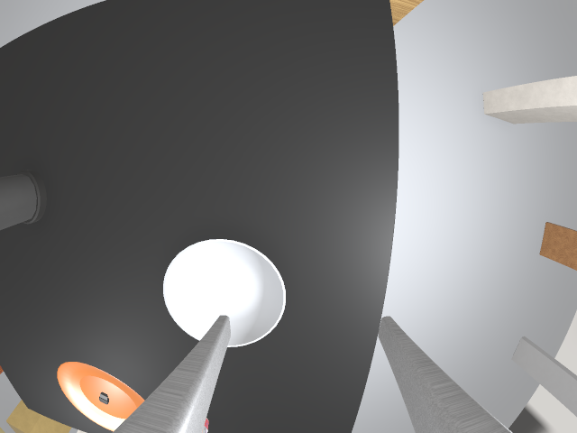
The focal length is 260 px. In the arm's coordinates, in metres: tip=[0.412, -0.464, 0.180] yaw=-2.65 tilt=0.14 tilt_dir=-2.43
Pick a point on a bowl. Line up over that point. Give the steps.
Bowl: pixel (224, 290)
Spot straight below the gripper: (276, 230)
Error right in the image ~ -0.074 m
Error up in the image ~ -0.088 m
Image right, in the arm's axes = (cos(yaw), sin(yaw)) = (cos(-2.65), sin(-2.65)) = (-0.882, -0.472)
Image up, in the arm's axes = (-sin(yaw), cos(yaw)) = (0.472, -0.882)
Move = error right * image right + error up * image up = -0.074 * (-0.882, -0.472) + (-0.088) * (0.472, -0.882) = (0.024, 0.113) m
New position = tip + move = (0.412, -0.464) + (0.024, 0.113) = (0.436, -0.351) m
Length of the move = sqrt(0.024**2 + 0.113**2) = 0.116 m
Already lined up (within 0.02 m)? 0.116 >= 0.02, so no
